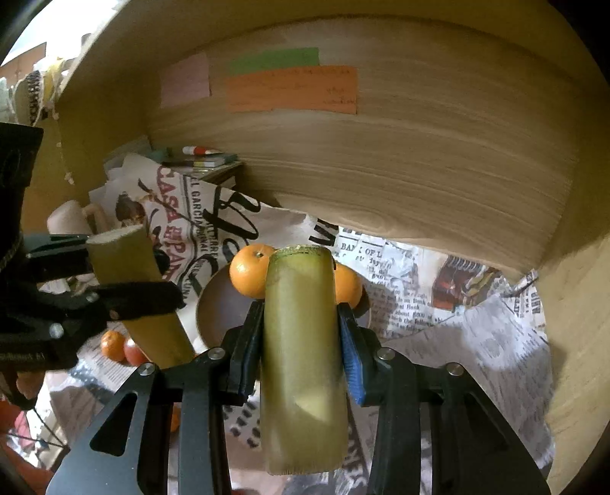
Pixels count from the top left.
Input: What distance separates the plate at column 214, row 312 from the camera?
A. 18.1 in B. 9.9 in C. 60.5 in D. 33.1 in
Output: B. 9.9 in
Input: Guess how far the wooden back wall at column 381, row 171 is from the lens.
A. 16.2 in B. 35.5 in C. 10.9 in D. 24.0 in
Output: C. 10.9 in
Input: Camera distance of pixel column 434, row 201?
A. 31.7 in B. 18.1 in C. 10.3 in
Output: C. 10.3 in
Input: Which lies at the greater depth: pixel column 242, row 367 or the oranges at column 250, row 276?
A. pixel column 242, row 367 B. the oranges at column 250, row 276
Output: B. the oranges at column 250, row 276
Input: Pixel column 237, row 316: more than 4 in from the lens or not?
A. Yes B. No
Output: A. Yes
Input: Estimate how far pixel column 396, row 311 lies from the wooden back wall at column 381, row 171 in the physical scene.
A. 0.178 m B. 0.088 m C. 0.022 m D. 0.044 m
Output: A. 0.178 m
